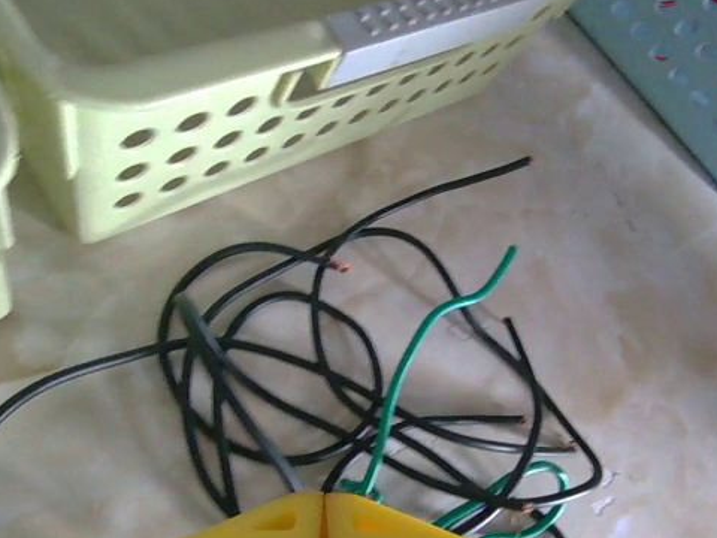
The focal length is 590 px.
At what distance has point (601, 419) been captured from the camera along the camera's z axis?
223mm

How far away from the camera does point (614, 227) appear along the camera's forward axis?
0.898 ft

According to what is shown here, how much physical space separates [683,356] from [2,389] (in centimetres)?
25.6

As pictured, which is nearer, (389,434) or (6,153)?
(6,153)

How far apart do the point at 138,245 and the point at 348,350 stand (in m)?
0.076

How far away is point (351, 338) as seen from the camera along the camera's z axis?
198 mm

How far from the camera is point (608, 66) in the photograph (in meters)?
0.329

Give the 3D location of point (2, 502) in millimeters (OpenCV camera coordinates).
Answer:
(-90, 59, 138)

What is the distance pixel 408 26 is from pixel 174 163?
7.1 cm

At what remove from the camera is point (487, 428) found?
203mm

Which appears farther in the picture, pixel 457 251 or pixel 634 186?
pixel 634 186

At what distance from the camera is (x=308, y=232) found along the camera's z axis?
0.689 ft

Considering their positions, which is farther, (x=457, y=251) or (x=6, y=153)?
(x=457, y=251)

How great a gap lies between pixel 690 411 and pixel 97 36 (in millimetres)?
269

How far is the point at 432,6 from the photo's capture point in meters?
0.154

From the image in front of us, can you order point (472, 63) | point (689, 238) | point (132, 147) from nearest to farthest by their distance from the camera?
point (132, 147) → point (472, 63) → point (689, 238)

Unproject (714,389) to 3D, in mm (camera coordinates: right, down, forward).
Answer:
(150, 51, 253)

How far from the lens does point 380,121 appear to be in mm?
230

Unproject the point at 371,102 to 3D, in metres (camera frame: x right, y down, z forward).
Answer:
(0.004, -0.056, 0.204)

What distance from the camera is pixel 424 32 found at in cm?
15.0

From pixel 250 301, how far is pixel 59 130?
3.36 inches

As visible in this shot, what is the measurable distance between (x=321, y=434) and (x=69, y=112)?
11.4cm

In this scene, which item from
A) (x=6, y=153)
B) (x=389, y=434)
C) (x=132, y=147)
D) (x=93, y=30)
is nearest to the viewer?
(x=6, y=153)
